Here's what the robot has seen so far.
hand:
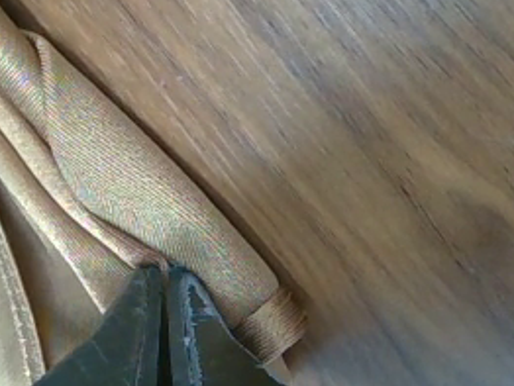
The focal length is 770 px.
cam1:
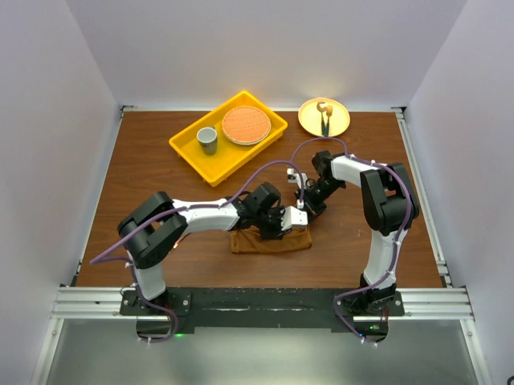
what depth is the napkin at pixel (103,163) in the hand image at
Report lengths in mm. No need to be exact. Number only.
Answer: 138
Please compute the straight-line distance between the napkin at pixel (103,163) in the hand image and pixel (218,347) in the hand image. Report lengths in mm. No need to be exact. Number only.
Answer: 49
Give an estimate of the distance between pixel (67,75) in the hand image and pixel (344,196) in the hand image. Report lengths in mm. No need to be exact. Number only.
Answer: 55
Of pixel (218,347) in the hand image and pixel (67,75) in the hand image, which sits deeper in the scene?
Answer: pixel (67,75) in the hand image
